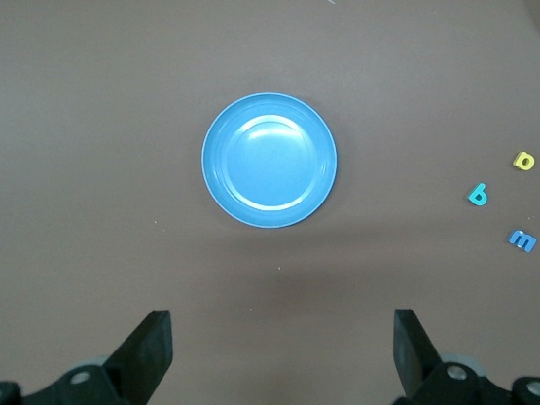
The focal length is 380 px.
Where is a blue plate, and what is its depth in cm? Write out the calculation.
Pixel: (270, 173)
Opposite edges: (201, 161), (337, 161)
Size in the image = 337 − 201 = 136 px
Real size ≈ 19.9 cm
Distance from the camera = focal length × real size / size in the image = 380 × 19.9 / 136 = 55.6 cm
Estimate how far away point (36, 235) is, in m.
0.594
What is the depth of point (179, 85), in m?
0.569
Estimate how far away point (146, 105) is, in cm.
57.3
